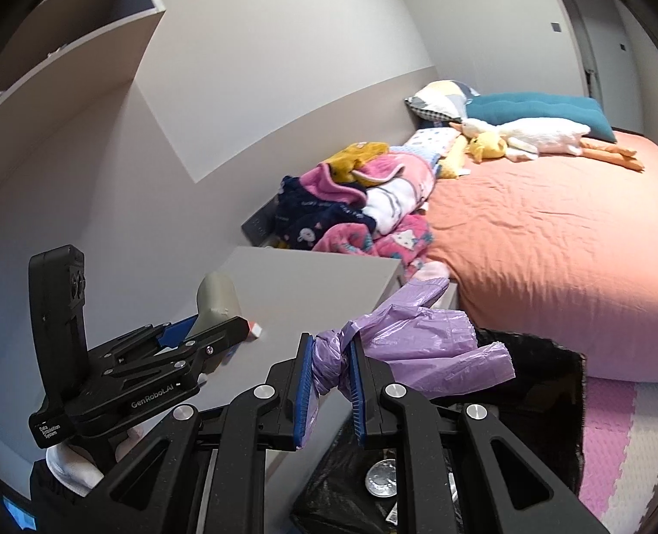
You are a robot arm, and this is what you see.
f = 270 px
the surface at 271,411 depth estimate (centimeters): 7.2
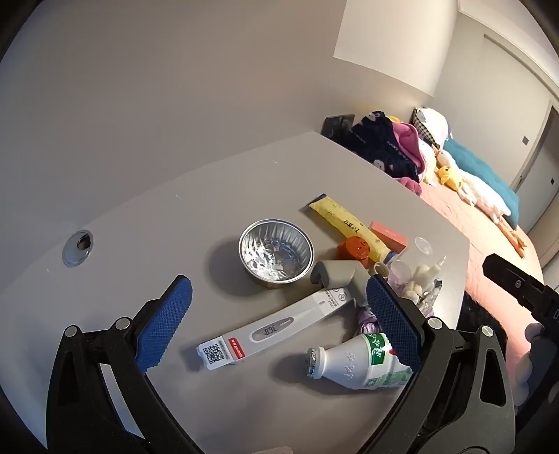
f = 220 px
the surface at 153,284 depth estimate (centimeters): 20.7
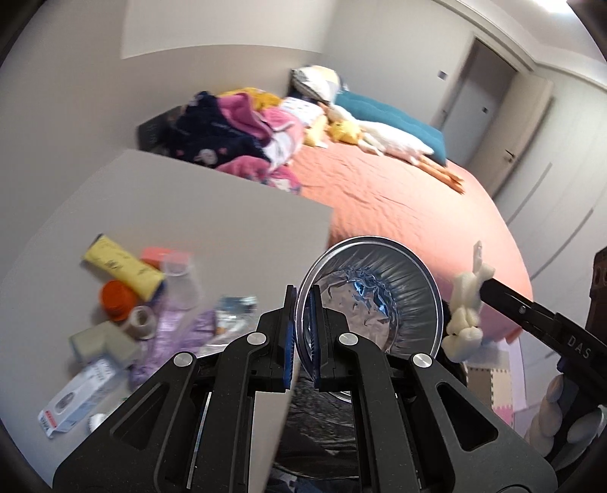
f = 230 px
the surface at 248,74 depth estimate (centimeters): 82.0
